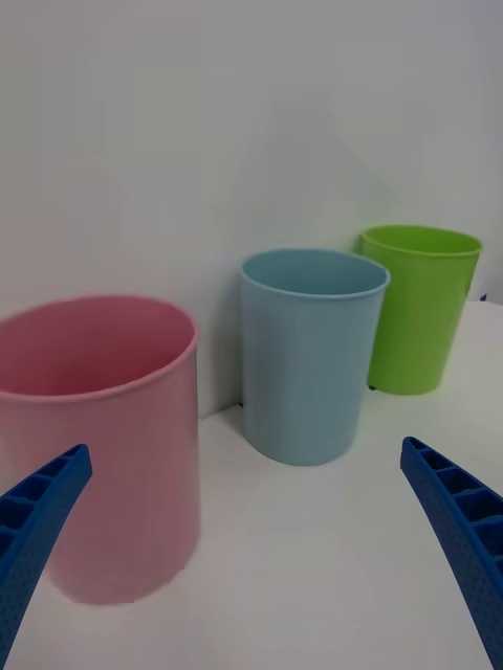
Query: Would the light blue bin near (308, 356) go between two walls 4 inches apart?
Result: No
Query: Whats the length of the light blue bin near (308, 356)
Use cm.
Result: 26.7
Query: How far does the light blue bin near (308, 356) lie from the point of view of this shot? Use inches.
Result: 16.5
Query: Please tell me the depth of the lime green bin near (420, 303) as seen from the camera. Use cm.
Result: 55.5
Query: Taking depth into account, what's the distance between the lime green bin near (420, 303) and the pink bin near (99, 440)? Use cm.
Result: 45.2
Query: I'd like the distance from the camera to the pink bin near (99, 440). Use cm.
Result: 26.3
